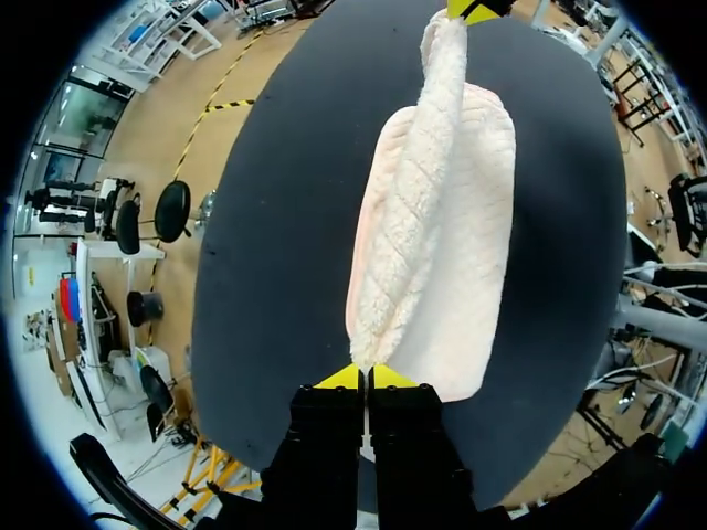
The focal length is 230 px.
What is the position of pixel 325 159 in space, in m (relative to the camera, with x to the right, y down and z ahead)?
(-0.047, -0.144, 0.269)

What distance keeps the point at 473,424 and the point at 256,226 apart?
404 mm

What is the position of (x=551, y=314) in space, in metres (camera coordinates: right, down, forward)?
(0.248, 0.053, 0.230)

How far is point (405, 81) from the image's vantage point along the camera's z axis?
247 mm

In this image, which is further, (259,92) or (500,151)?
(259,92)

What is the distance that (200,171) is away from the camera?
46.23 inches

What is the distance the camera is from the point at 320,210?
0.890ft

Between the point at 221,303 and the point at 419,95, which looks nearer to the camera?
the point at 419,95

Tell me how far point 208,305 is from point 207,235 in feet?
0.353

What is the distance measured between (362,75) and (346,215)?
0.228 meters

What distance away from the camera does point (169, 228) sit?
81.0cm

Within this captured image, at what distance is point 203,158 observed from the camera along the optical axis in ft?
3.836

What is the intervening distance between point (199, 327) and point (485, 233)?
418 mm

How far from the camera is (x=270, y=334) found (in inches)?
11.28

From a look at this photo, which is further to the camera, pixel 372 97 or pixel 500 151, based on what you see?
pixel 372 97

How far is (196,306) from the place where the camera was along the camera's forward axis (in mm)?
308

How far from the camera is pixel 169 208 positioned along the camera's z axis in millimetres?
799

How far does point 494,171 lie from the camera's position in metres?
0.196

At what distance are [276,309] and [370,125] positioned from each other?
26.7 cm

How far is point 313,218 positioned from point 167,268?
65.19 inches

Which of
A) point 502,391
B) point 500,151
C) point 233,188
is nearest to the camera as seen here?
point 500,151

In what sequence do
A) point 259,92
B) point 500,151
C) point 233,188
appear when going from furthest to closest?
1. point 259,92
2. point 233,188
3. point 500,151

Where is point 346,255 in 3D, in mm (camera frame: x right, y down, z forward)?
(-19, -20, 268)
